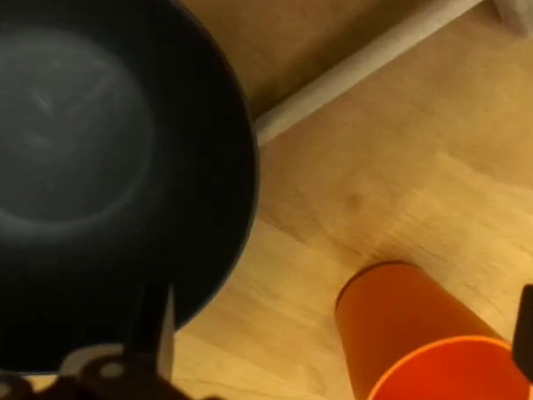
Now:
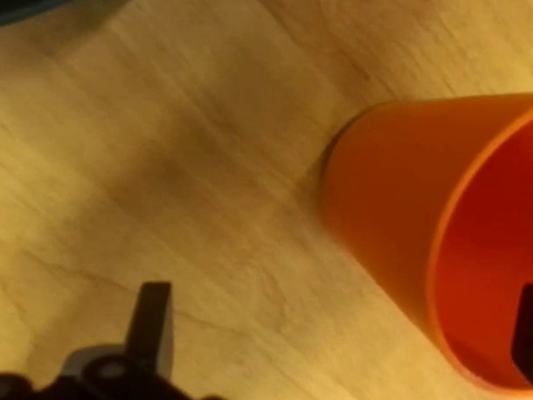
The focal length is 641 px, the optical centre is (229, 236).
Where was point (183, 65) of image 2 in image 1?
[239, 271]
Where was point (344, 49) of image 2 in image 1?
[340, 241]
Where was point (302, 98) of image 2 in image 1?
[317, 272]
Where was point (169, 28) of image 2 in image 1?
hidden
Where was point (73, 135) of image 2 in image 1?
hidden
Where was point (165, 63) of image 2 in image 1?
hidden
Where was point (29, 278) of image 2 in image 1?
hidden
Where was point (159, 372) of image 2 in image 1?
on the gripper
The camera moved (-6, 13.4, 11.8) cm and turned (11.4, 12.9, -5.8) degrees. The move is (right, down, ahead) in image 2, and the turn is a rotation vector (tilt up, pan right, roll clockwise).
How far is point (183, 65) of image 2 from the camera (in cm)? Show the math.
In image 1: (239, 271)
Lens distortion: small
With the camera's turn undone = (239, 271) rotated by (-11.4, -12.9, 5.8) degrees = (80, 398)
Parallax in y = 398 - 65 = 333 px
Pixels from centre = 398 - 236 = 162 px
Depth = (focal length * move down - pixels from centre * move ahead) / parallax = (641 * 13.4 - 162 * 11.8) / 333 = (8589.4 - 1911.6) / 333 = 6677.8 / 333 = 20.1 cm
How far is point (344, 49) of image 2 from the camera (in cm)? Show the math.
In image 1: (340, 241)
Lens distortion: small
With the camera's turn undone = (340, 241) rotated by (-11.4, -12.9, 5.8) degrees = (188, 374)
Parallax in y = 374 - 49 = 325 px
Pixels from centre = 374 - 236 = 138 px
Depth = (focal length * move down - pixels from centre * move ahead) / parallax = (641 * 13.4 - 138 * 11.8) / 325 = (8589.4 - 1628.4) / 325 = 6961 / 325 = 21.4 cm
